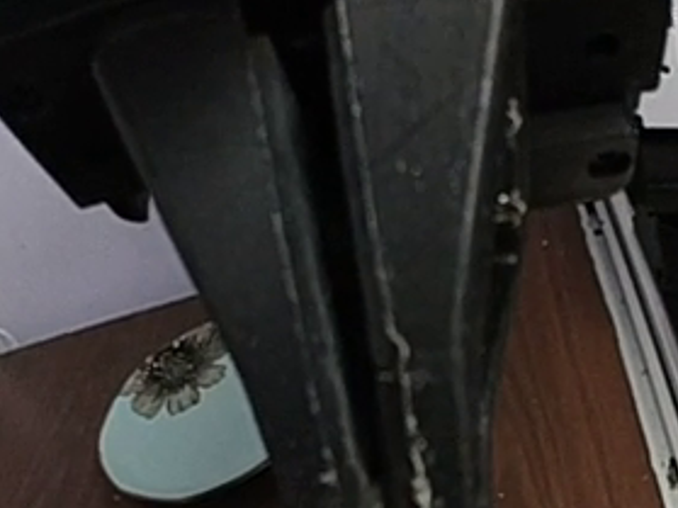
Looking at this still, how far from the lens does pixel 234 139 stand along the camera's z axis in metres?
0.09

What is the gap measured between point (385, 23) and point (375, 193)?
0.060 ft

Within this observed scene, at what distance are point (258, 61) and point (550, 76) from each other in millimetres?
55

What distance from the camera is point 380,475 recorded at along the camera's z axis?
0.08 meters

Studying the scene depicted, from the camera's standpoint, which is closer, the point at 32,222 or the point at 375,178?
the point at 375,178

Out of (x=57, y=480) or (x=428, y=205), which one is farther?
(x=57, y=480)

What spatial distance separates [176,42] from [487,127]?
37 millimetres

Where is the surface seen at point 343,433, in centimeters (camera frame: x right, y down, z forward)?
(0.0, 1.8, 8.1)

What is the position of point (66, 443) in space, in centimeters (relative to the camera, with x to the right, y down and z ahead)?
(-24.1, 15.7, 67.7)

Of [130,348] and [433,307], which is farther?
[130,348]

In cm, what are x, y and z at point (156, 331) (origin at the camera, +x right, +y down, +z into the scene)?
(-17.5, 7.1, 77.0)

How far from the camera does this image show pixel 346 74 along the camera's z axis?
8.4 cm

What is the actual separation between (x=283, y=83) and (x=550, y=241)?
603 mm

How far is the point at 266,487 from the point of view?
21.44 inches

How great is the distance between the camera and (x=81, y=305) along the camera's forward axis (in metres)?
0.89

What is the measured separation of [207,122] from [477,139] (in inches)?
1.13

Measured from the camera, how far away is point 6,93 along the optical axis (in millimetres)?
103

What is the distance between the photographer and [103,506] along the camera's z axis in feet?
1.94

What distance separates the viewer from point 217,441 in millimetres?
595

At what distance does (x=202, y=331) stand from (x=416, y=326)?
636 mm

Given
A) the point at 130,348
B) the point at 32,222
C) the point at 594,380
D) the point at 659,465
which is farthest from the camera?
the point at 32,222

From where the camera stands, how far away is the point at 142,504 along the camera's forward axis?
57.8 centimetres

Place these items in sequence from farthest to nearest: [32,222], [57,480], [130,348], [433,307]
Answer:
[32,222] > [130,348] > [57,480] > [433,307]
